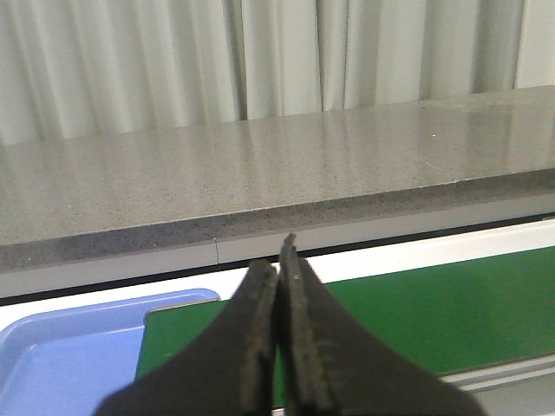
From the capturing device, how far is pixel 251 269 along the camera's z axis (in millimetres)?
111

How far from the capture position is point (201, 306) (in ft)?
1.51

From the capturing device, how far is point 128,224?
60.9cm

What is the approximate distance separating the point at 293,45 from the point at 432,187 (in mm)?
667

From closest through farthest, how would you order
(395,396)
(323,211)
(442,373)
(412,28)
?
(395,396) < (442,373) < (323,211) < (412,28)

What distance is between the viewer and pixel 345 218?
0.65 metres

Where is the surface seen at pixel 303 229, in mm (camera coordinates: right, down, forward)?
(39, 62, 645)

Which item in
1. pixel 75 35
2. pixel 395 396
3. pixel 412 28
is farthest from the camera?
pixel 412 28

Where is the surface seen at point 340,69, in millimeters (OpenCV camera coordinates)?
(175, -336, 1204)

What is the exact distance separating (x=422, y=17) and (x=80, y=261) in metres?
1.05

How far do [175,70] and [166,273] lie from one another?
66.1cm

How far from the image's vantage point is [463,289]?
0.44 metres

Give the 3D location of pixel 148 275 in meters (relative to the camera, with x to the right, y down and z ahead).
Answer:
(-0.194, 0.129, 0.639)

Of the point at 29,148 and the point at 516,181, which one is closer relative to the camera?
the point at 516,181

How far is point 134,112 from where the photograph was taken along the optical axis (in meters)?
1.17

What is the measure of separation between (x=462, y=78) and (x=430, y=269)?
0.98 meters

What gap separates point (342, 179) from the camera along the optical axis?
27.81 inches

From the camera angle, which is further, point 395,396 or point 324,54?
point 324,54

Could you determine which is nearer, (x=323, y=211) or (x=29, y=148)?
(x=323, y=211)

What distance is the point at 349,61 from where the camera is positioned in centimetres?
119.7

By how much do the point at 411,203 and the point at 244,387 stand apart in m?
0.63

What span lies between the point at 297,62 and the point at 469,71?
0.51 m

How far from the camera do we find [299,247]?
660 millimetres
